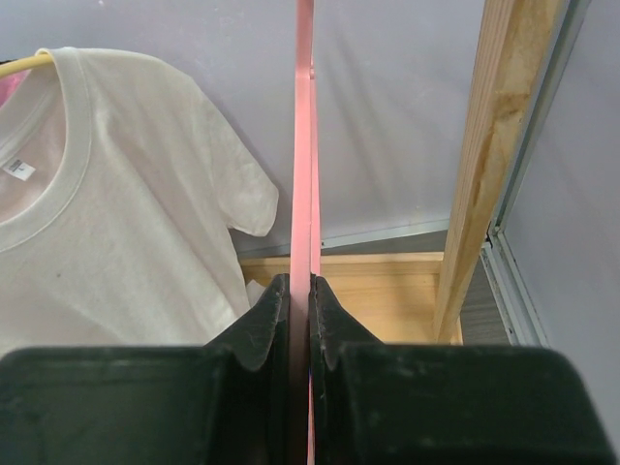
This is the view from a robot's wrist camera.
Check whether the distance from the camera to the spot at column 330, row 150 is below 1m.

Yep

I wonder if the spot at column 48, row 310 is further away from the camera than the spot at column 170, row 181.

Nope

Distance between the spot at column 170, row 181 and the spot at column 194, row 20 please

0.170m

Would you say the spot at column 194, row 20 or the spot at column 481, row 43 is farther from the camera?

The spot at column 194, row 20

Camera distance of the spot at column 334, row 104?

0.486m

Work out how far the spot at column 163, row 295 is from the camera's viewpoint.

0.411m

Find the real distance, not the image one, between the spot at column 481, row 43 and the spot at column 330, row 150.

0.371m

